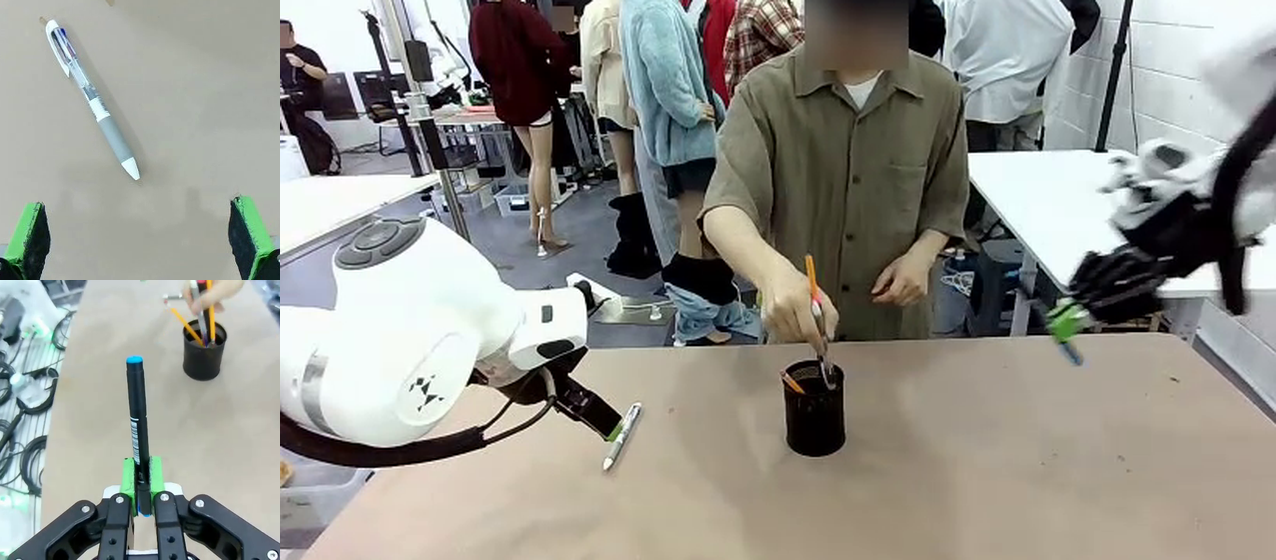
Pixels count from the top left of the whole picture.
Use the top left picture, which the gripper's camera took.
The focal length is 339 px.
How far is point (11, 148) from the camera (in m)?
0.262
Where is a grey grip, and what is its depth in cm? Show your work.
Pixel: (115, 138)
Endpoints: (104, 119), (126, 159)
Apparent size = sqrt((126 - 104)**2 + (159 - 119)**2) = 46 px
Physical size ~ 3.3 cm
Depth = focal length * physical size / apparent size = 339 * 3.3 / 46 = 24.3 cm
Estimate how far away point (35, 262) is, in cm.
11.8
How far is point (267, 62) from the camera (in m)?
0.242
